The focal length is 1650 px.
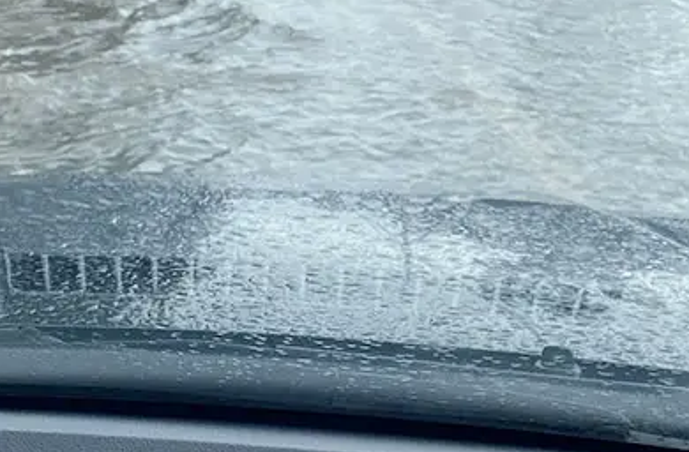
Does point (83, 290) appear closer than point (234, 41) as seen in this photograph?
Yes

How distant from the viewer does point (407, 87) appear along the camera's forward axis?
39.0ft

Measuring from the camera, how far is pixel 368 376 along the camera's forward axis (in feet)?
8.77

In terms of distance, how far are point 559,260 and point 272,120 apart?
277 inches

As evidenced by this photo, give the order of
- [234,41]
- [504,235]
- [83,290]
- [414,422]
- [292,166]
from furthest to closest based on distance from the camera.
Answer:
[234,41]
[292,166]
[504,235]
[83,290]
[414,422]

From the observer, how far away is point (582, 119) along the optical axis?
35.5 ft

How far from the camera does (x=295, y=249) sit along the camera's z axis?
3.76m

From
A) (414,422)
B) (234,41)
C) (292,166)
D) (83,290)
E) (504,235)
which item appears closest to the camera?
(414,422)

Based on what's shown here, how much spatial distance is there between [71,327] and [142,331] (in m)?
0.13

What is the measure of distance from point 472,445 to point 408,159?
6.88m

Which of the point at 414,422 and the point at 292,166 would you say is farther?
the point at 292,166

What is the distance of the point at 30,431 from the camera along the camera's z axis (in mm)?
2589

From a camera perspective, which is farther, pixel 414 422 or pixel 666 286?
pixel 666 286

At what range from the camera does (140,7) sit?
1609 cm

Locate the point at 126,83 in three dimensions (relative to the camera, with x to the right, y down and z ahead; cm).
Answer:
(-157, -102, 1181)

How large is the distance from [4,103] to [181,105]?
46.8 inches

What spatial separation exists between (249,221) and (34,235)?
592 millimetres

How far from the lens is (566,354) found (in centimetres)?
286

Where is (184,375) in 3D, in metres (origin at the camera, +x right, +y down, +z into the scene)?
(-0.26, 0.24, 2.69)

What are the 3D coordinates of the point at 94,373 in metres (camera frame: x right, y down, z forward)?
(-0.41, 0.24, 2.70)

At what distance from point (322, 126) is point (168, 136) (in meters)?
1.04

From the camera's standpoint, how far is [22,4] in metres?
16.3

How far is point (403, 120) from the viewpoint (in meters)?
10.6
